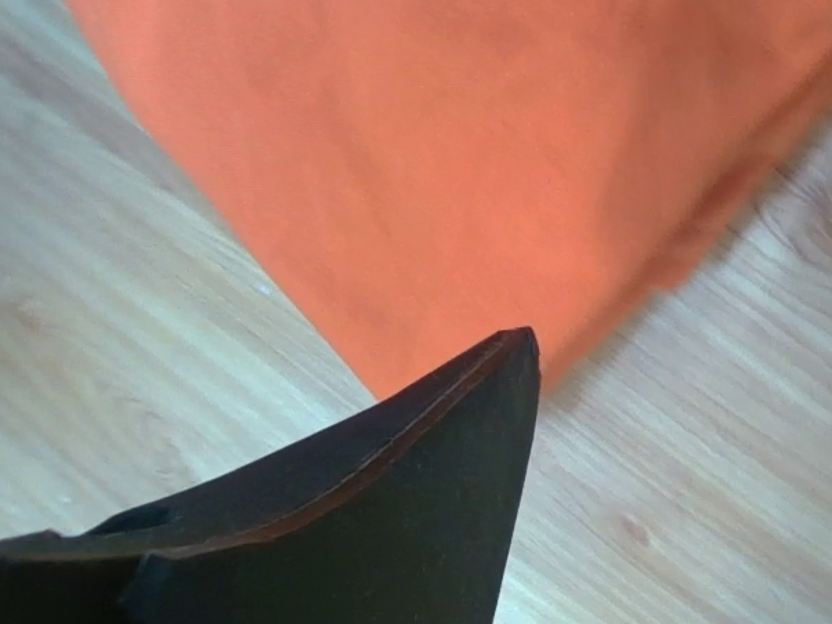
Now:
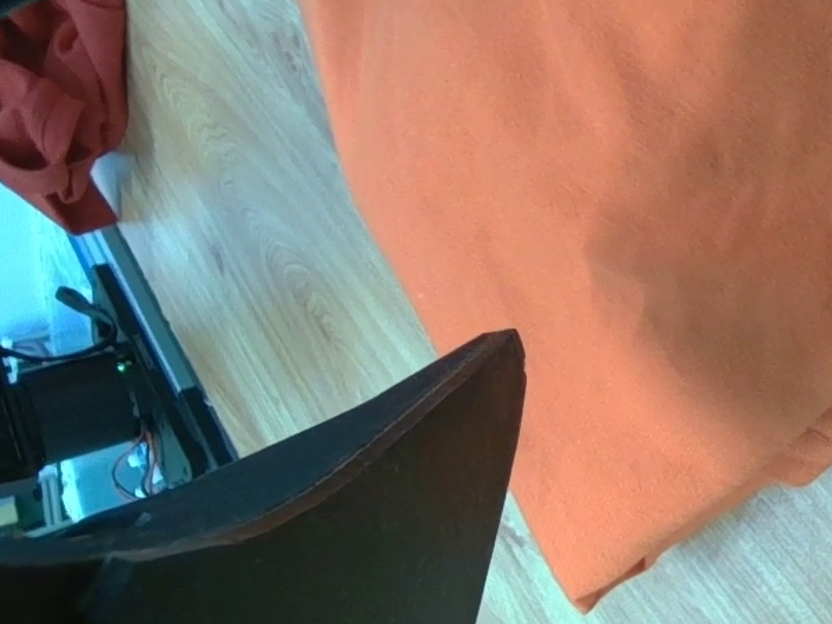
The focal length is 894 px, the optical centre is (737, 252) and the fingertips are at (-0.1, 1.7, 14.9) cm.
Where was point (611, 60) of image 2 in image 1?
out of view
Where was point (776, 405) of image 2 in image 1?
[656, 206]
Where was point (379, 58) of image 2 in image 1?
out of view
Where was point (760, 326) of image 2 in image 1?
[647, 120]
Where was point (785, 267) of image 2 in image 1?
[670, 58]
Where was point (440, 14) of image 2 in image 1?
out of view
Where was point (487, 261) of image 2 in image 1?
[332, 126]
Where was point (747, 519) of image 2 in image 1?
[607, 358]
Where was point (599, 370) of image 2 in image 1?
[471, 213]
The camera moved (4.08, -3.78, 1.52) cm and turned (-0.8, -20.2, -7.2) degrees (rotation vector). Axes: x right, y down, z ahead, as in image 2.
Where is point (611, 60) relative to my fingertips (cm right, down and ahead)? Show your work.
Match in image 1: out of view, so can't triangulate
Estimated depth ≈ 14.5 cm
Right of the camera = (x - centre x) × depth / focal length = (611 - 737) × 14.5 / 894 = -2.0 cm
Down from the camera = (y - centre y) × depth / focal length = (60 - 252) × 14.5 / 894 = -3.1 cm
From the fingertips = (right, down, depth) - fingertips = (-2.0, -3.1, 14.5) - (-0.1, 1.7, 14.9) = (-1.9, -4.8, -0.4) cm
Between the fingers? no
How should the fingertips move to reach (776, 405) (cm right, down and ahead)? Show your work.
Match in image 1: (656, 206)
Lens distortion: small
With the camera's turn undone = (656, 206) rotated by (0.8, 20.2, 7.2) degrees = (984, 202)
Shift in x = 984 - 776 = 208 px
Pixels from centre = 984 - 737 = 247 px
Depth = (focal length × move right - pixels from centre × move ahead) / shift = (894 × 4.08 - 247 × 1.52) / 208 = (3647.52 - 375.44) / 208 = 3272.08 / 208 = 15.7 cm
Right of the camera = (x - centre x) × depth / focal length = (776 - 737) × 15.7 / 894 = 0.7 cm
Down from the camera = (y - centre y) × depth / focal length = (405 - 252) × 15.7 / 894 = 2.7 cm
From the fingertips = (right, down, depth) - fingertips = (0.7, 2.7, 15.7) - (-0.1, 1.7, 14.9) = (0.8, 1.0, 0.8) cm
Between the fingers? maybe
